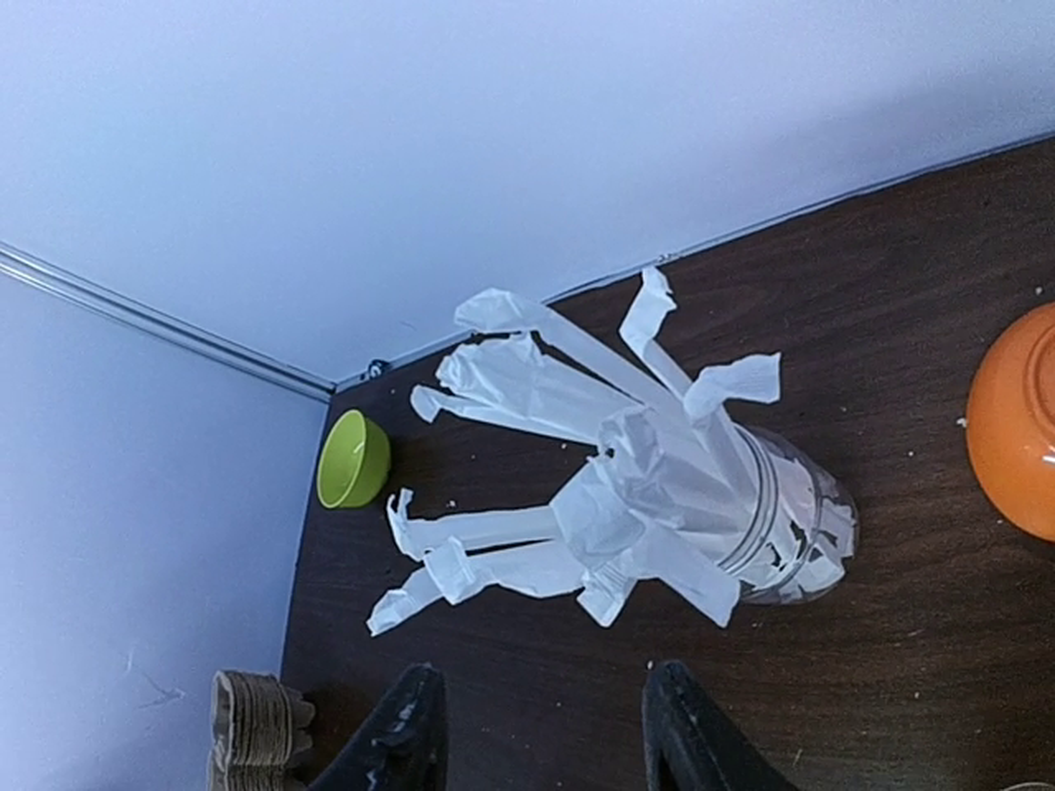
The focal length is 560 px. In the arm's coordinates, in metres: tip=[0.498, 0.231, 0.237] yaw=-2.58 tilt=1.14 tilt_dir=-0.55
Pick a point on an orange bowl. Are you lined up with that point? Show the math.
Orange bowl: pixel (1012, 391)
Where the gripper would land if lowered vertically: (853, 658)
Gap right in the image ≈ 0.111 m
Gap up in the image ≈ 0.088 m
Image right, in the arm's axes = (cos(yaw), sin(yaw)) = (cos(-2.58), sin(-2.58)) = (-0.846, -0.533)
Image up, in the arm's axes = (-sin(yaw), cos(yaw)) = (0.533, -0.846)
Move = gap right × image right + gap up × image up = 0.111 × (-0.846, -0.533) + 0.088 × (0.533, -0.846) = (-0.047, -0.134) m
New position = tip + move = (0.498, 0.231) + (-0.047, -0.134) = (0.451, 0.097) m
Length of the move = √((-0.047)² + (-0.134)²) = 0.142 m
Lined up (within 0.02 m)? 0.142 ≥ 0.02, so no
